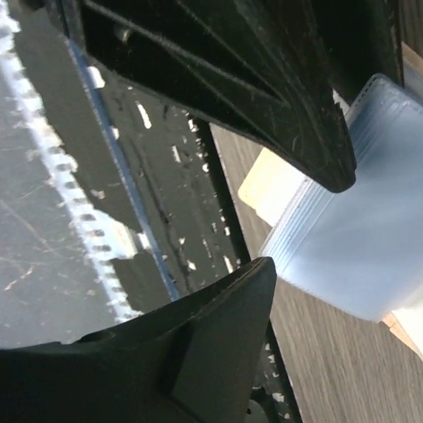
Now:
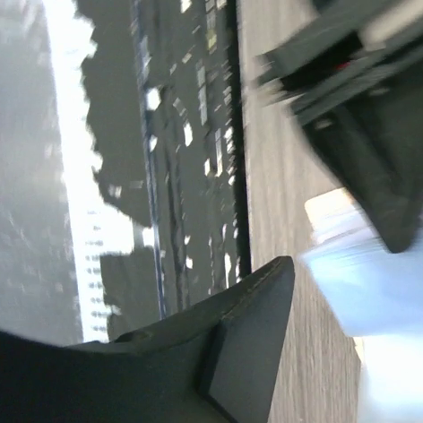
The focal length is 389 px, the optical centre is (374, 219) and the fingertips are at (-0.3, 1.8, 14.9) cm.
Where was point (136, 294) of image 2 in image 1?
[152, 298]
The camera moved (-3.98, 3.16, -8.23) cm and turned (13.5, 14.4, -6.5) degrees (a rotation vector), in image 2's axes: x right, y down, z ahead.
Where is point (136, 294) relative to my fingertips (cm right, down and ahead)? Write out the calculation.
In image 1: (152, 298)
Lens distortion: small
Corrected for the turn = (152, 298) rotated by (-13.5, -14.4, 6.5) degrees = (-49, 389)
Disparity in x = -49 - 136 = -185 px
Pixels from centre = -49 - 374 = -423 px
Depth = (focal length * move right - pixels from centre * move ahead) / disparity = (389 * (-3.98) - (-423) * (-8.23)) / (-185) = (-1548.22 - 3481.29) / (-185) = -5029.51 / (-185) = 27.2 cm
Right of the camera ≈ -16.8 cm
Down from the camera ≈ 5.3 cm
From the fingertips = (right, down, depth) - fingertips = (-16.8, 5.3, 27.2) - (-0.3, 1.8, 14.9) = (-16.5, 3.5, 12.3) cm
Would the fingertips close on that exact spot? no
